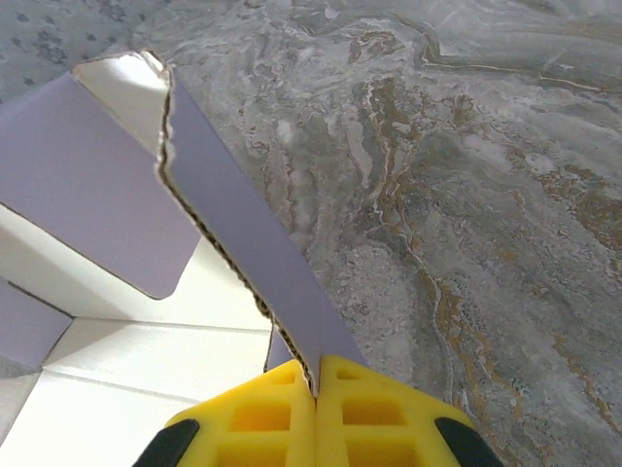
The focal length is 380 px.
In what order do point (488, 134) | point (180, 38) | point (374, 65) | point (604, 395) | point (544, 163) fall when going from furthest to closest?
point (180, 38) > point (374, 65) > point (488, 134) > point (544, 163) > point (604, 395)

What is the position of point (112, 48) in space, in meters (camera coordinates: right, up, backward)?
(-0.302, 0.280, -0.567)

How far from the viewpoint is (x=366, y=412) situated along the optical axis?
7.2 centimetres

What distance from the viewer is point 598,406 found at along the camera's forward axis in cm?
15.1

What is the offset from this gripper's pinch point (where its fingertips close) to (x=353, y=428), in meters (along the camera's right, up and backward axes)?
(0.006, 0.004, 0.033)

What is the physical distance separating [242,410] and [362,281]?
0.151 metres

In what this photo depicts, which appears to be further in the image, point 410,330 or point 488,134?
point 488,134

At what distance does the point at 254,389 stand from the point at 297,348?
0.039 feet

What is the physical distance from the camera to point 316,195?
0.868ft

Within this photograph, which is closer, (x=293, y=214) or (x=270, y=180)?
(x=293, y=214)

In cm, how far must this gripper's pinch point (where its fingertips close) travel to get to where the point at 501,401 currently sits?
11.2

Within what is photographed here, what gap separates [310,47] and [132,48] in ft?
1.028

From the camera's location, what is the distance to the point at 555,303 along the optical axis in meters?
0.177

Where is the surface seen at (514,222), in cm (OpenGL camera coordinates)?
(11.0, 0.6, -20.5)

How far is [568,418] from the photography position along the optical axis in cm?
15.2

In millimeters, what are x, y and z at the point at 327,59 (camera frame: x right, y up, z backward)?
(14, 164, -356)

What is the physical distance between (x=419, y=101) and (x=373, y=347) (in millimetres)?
187

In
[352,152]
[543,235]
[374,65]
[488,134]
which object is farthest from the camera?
[374,65]

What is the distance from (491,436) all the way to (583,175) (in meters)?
0.147

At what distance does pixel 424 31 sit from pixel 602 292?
261 mm

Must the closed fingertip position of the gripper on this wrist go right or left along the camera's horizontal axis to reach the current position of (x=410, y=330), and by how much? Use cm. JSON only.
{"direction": "right", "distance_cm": 4.9}

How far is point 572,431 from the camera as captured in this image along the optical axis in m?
0.149

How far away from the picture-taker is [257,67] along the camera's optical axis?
391 mm

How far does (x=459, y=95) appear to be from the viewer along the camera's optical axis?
0.272m

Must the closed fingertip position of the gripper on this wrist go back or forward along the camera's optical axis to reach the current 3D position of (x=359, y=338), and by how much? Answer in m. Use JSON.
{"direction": "forward", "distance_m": 0.105}

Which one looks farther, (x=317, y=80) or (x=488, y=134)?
(x=317, y=80)

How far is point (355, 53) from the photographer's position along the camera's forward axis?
34.6cm
